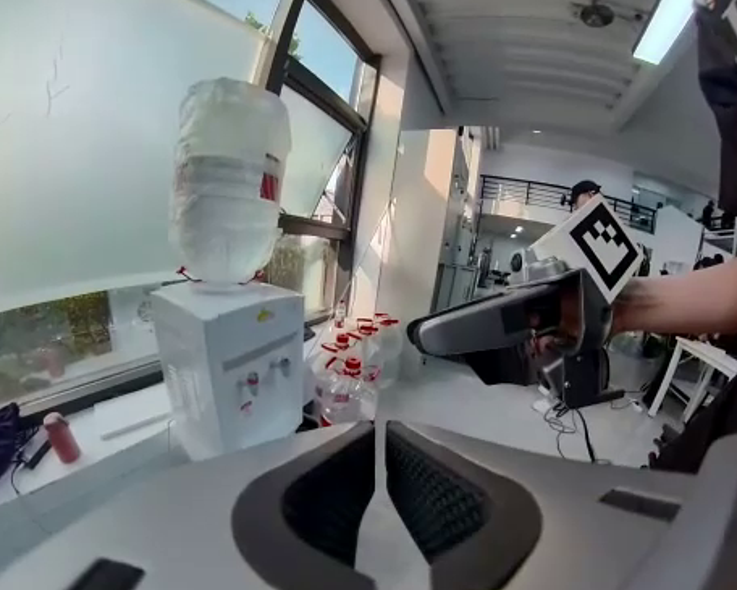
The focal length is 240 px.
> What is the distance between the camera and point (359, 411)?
Looks like 1058 millimetres.
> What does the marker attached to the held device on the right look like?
It is a white square with a thick black square border and a blocky black and white pattern inside.
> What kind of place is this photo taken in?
A bright indoor workspace beside large windows
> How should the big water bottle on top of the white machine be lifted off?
With both hands, keeping it upright to avoid spills
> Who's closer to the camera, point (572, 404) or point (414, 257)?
Point (572, 404) is nearer the lens.
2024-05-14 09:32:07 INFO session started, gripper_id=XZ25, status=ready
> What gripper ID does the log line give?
XZ25
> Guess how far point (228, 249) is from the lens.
Looks like 479 millimetres.
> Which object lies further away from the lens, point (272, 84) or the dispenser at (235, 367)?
Point (272, 84) is deeper.
